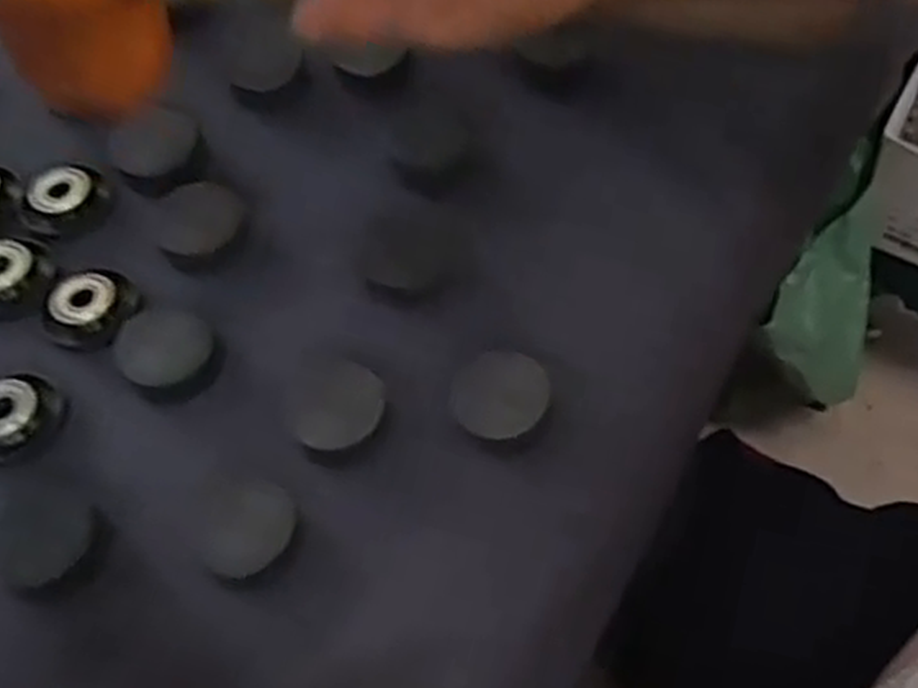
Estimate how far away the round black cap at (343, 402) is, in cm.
35.7
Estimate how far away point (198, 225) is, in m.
0.390
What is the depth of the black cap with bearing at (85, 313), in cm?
37.6
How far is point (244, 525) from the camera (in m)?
0.332
